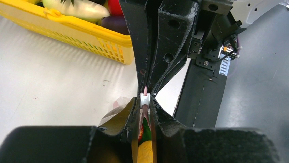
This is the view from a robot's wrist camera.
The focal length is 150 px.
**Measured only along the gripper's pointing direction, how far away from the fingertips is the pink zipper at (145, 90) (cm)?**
1.1

